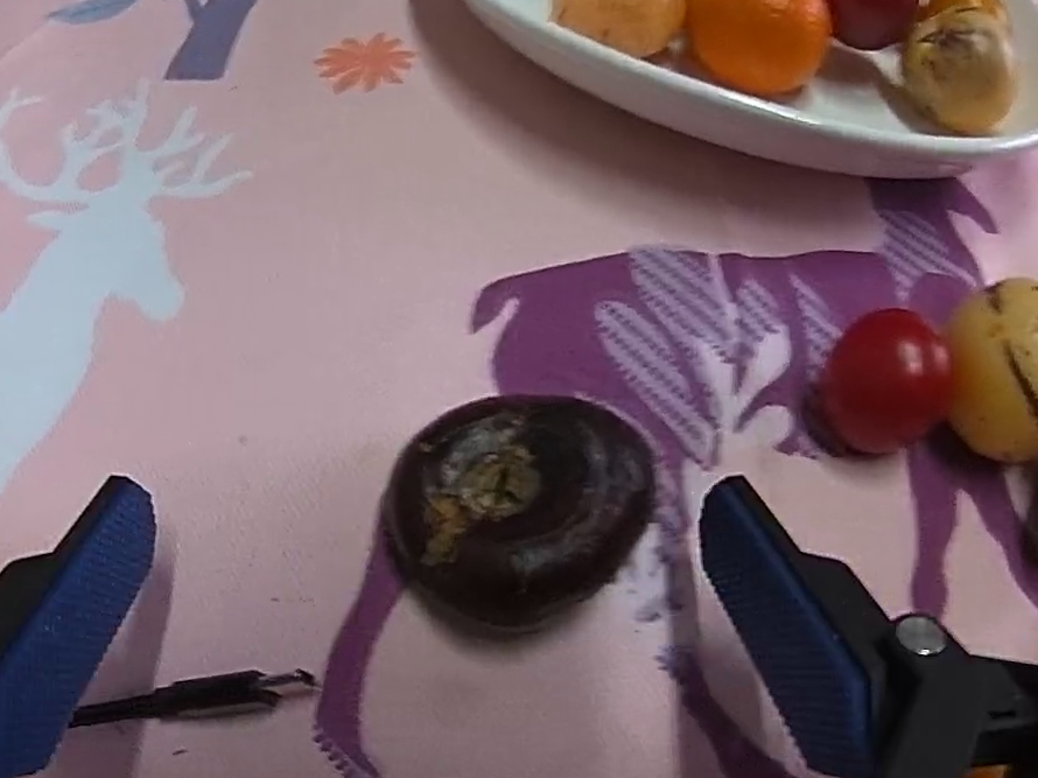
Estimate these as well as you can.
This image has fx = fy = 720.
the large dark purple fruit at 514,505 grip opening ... 4.7cm
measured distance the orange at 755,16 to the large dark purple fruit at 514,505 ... 14.8cm
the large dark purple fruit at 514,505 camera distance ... 11.1cm
